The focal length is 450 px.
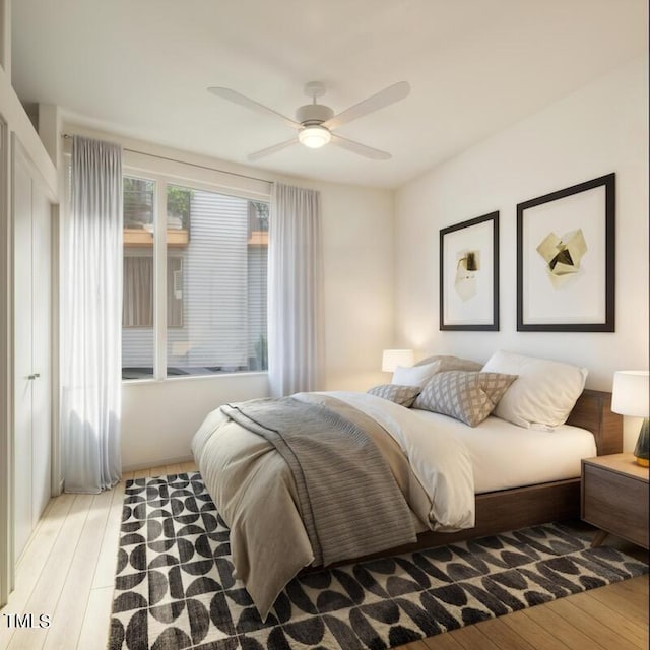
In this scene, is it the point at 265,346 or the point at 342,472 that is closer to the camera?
the point at 342,472

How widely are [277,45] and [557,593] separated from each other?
9.73 ft

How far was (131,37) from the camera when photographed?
2332mm

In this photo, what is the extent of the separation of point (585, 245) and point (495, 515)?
1511mm

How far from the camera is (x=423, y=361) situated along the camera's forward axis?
3799 mm

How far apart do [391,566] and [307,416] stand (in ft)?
2.97

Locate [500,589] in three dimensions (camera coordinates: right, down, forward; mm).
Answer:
(769, 1162, 1958)

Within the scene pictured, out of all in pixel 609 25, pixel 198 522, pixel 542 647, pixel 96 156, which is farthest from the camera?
pixel 96 156

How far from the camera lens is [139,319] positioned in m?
3.72

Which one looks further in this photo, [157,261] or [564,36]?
[157,261]

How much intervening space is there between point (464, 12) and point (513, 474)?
235 centimetres

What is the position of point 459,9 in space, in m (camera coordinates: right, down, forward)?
(0.64, -1.51, 2.13)

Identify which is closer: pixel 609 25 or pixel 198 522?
pixel 609 25

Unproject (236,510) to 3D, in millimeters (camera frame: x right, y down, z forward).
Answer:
(-410, 856, 2059)

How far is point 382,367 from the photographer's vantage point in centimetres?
454

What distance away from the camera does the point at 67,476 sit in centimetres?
316

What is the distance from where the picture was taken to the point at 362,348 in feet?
15.5

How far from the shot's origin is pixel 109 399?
10.9 feet

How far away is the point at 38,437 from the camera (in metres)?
2.70

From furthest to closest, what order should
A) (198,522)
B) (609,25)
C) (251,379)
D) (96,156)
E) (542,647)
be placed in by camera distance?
(251,379)
(96,156)
(198,522)
(609,25)
(542,647)

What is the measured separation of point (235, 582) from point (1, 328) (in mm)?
1522

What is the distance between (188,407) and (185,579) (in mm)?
1960

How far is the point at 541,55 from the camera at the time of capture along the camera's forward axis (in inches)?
95.4
